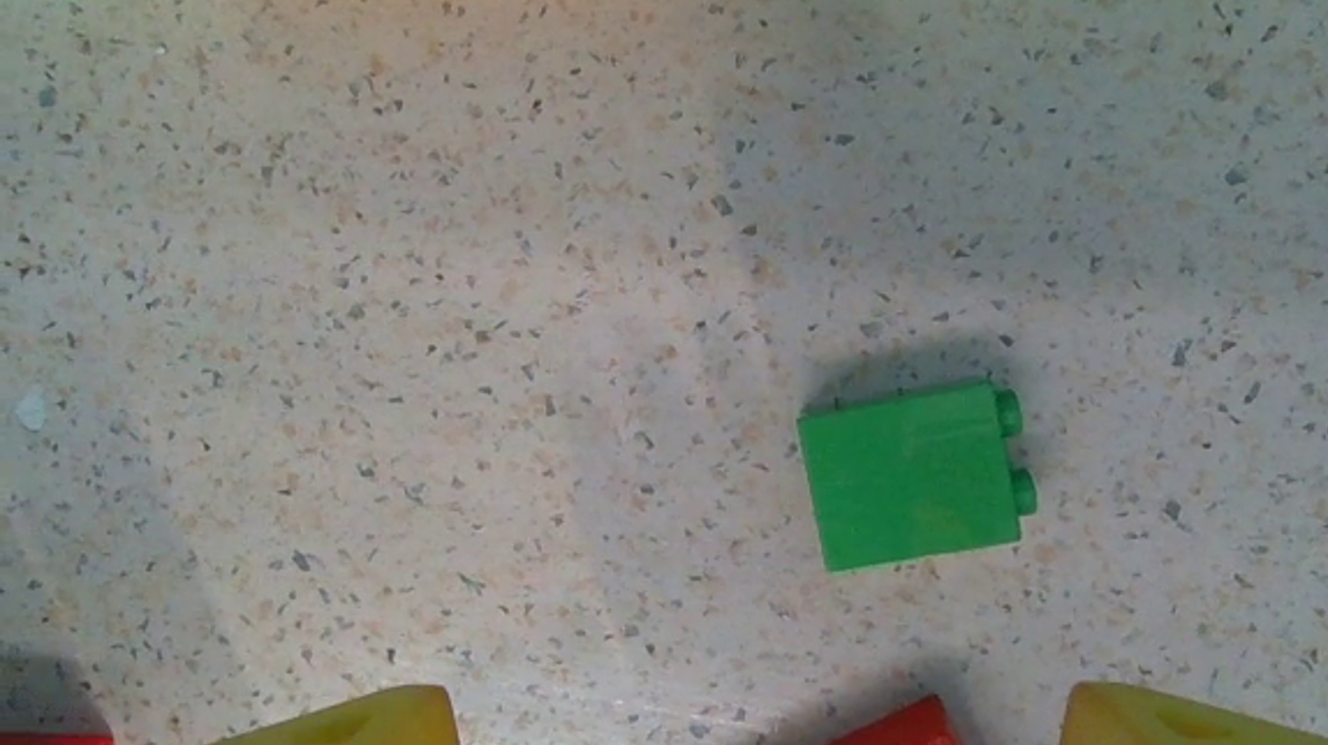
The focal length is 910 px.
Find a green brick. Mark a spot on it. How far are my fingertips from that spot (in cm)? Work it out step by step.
Where the fingertips would meet: at (757, 732), depth ~ 9.3 cm
Green brick: at (917, 477), depth ~ 17.4 cm
Ahead = object depth - fingertip depth = 17.4 - 9.3 = 8.1 cm
Right of the fingertips ~ 3.2 cm
Down from the fingertips ~ -1.9 cm
Distance = sqrt(ahead**2 + right**2 + down**2) = sqrt(8.1**2 + 3.2**2 + (-1.9)**2) = 8.9 cm
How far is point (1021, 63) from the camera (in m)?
0.181
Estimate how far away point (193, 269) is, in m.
0.201
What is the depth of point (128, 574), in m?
0.208
